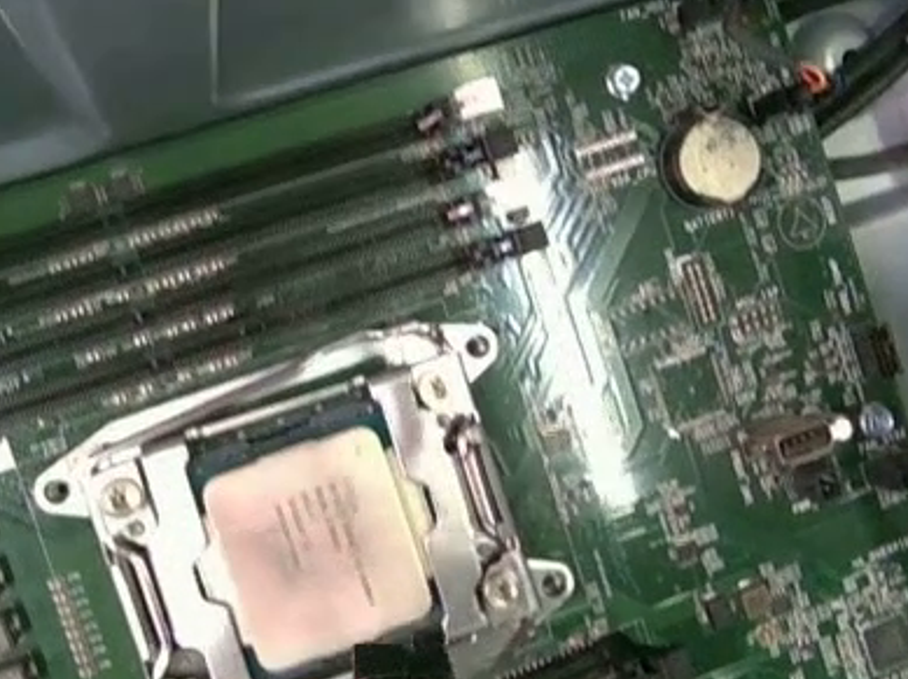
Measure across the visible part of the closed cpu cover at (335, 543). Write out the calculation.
Physical size: about 8.3 cm
Edge pixels: (124, 614), (503, 488)
Apparent size = sqrt((503 - 124)^2 + (614 - 488)^2) = 399 px
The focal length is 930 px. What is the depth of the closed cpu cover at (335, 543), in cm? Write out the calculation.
Depth = focal length * physical size / apparent size = 930 * 8.3 / 399 = 19.3 cm
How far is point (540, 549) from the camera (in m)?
0.207
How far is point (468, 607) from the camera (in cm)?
19.6
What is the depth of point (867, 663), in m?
0.218
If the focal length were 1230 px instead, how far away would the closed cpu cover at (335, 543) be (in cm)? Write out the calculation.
Depth = focal length * physical size / apparent size = 1230 * 8.3 / 399 = 25.6 cm
